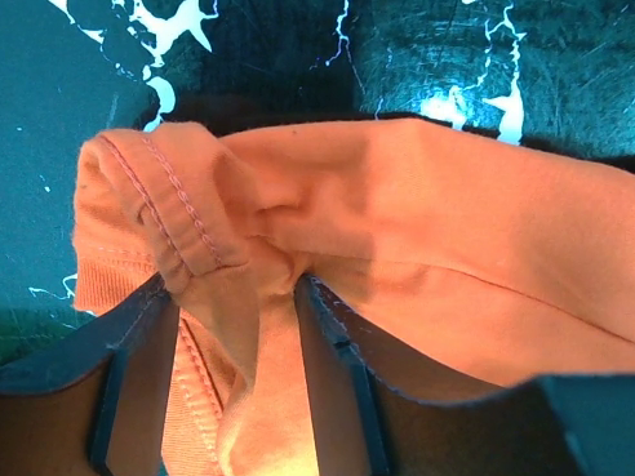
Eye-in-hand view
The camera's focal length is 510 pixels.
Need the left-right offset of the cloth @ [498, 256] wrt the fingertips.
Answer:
For the cloth @ [498, 256]: 6.9 centimeters right.
